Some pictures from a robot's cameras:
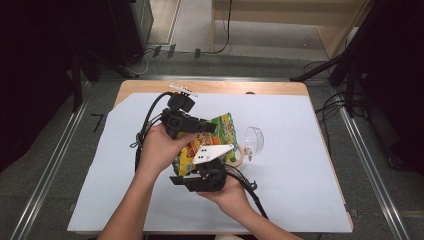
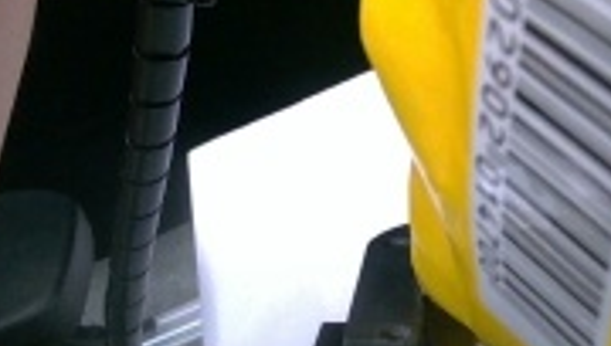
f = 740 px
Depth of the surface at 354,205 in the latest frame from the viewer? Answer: Estimated at 0.33 meters.
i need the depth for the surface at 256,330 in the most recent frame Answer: The depth is 0.30 meters.
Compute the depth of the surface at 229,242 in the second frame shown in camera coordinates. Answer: I'd estimate 0.34 meters.
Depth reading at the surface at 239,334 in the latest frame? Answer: 0.30 meters from the camera.
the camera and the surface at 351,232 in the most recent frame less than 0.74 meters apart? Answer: yep
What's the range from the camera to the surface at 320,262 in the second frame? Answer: About 0.31 meters from the camera.
